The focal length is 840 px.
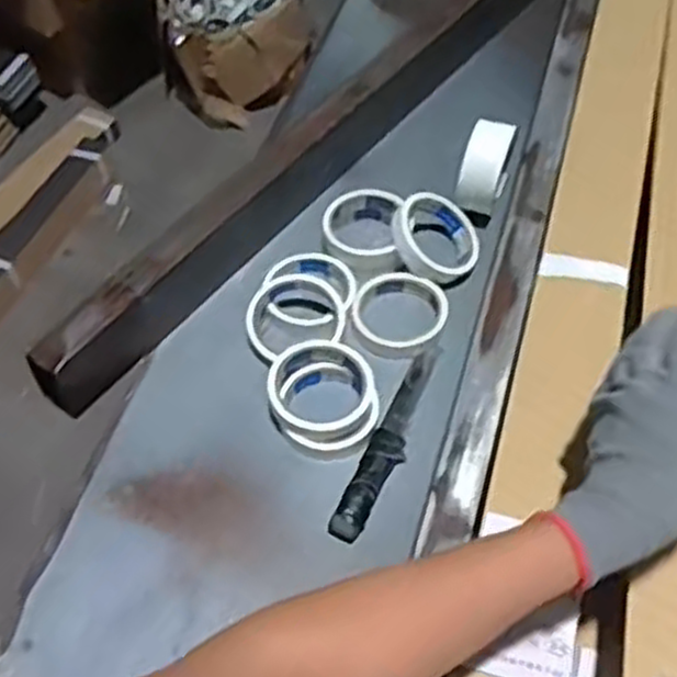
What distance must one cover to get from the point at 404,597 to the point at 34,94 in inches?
61.67

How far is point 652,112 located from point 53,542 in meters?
0.64

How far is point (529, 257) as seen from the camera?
739 millimetres

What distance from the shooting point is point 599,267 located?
671 mm

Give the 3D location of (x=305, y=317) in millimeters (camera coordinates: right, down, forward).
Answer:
(-31, -19, 777)

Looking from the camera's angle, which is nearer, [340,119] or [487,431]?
[487,431]

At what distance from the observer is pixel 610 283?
26.08 inches

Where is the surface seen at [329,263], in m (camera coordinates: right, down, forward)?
(-0.009, -0.071, 0.809)

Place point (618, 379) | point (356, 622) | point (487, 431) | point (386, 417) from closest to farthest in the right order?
point (356, 622)
point (618, 379)
point (487, 431)
point (386, 417)

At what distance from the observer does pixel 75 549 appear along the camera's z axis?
0.64m

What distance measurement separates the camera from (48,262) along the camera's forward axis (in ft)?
5.11

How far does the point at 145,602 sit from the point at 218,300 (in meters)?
0.28

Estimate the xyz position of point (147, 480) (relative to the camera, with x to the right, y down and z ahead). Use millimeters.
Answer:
(-157, 116, 682)

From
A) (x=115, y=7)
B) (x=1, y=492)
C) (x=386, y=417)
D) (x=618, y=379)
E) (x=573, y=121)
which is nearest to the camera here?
(x=618, y=379)

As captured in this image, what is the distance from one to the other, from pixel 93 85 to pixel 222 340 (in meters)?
1.19

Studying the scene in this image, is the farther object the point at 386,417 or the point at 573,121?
the point at 573,121

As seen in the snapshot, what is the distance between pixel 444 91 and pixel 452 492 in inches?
21.25

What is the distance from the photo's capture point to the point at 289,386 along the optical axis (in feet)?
2.39

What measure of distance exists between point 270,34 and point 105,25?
1.085 ft

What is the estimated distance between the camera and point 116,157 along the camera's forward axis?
1724 millimetres

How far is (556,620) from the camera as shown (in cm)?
51.7

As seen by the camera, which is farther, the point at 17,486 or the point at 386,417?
the point at 17,486

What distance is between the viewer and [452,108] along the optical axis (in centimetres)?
99.6
